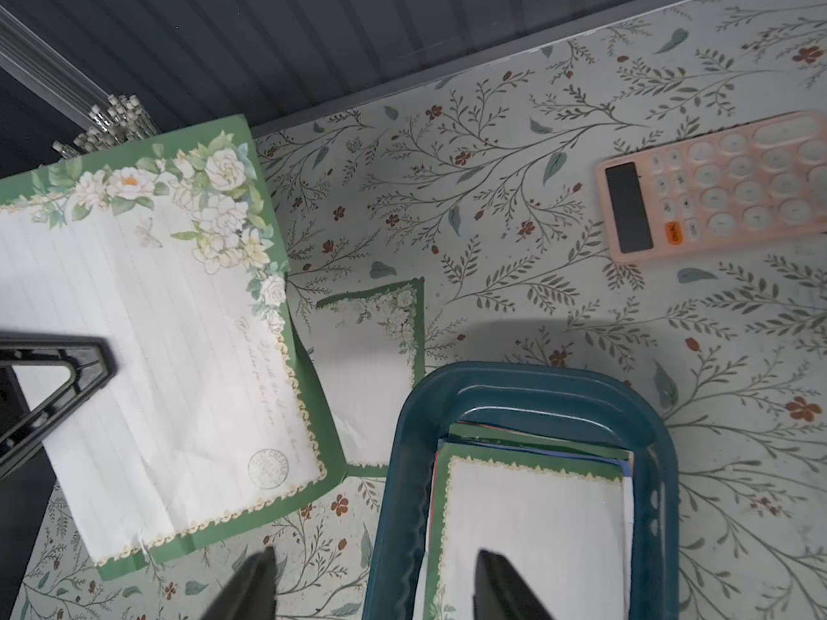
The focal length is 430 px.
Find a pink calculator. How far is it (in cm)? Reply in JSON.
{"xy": [751, 183], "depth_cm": 29.5}
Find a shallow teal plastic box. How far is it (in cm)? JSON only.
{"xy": [578, 406], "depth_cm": 28.9}
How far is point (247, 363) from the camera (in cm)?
18.6
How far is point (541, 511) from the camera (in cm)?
29.2
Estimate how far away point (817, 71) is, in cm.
31.0
